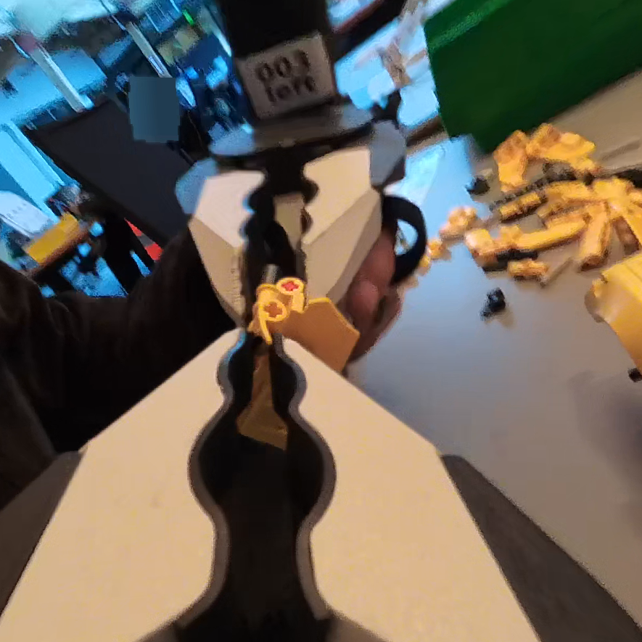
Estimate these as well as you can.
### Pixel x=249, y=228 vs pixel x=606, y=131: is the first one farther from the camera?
no

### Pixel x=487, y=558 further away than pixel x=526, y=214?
no

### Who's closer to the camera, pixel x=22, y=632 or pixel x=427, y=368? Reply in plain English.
Out of pixel x=22, y=632 and pixel x=427, y=368, closest to the camera is pixel x=22, y=632.

